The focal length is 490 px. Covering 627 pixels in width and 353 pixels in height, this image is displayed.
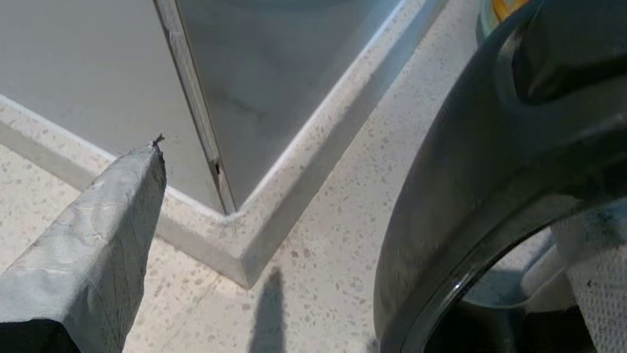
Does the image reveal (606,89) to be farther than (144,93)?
No

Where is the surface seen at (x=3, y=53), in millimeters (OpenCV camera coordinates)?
(-161, -64, 250)

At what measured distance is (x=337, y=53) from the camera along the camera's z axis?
0.953 feet

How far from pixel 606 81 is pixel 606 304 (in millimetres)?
54

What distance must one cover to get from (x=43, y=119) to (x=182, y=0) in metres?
0.190

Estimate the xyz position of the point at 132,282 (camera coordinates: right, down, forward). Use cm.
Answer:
(-4.1, 2.4, 10.9)

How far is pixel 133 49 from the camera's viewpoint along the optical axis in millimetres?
172

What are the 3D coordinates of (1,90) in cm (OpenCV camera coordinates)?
(-19.4, -5.3, 29.8)

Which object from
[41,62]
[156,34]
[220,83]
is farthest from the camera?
[41,62]

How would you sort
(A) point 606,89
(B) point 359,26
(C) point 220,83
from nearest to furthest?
(A) point 606,89 < (C) point 220,83 < (B) point 359,26

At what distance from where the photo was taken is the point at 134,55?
0.574 ft

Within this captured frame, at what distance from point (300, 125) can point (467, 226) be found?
7.78 inches

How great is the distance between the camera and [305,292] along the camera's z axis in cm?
27.3

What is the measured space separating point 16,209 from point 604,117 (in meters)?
0.332

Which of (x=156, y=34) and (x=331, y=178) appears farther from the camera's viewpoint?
(x=331, y=178)

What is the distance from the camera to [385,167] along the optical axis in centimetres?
32.4

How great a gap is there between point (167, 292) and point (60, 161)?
104 millimetres

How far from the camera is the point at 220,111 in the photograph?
0.197m

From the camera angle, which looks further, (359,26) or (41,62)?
(359,26)

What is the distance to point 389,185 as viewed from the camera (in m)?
0.315

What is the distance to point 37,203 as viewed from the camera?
12.12 inches

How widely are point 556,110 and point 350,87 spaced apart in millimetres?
241

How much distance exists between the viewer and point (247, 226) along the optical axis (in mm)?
251
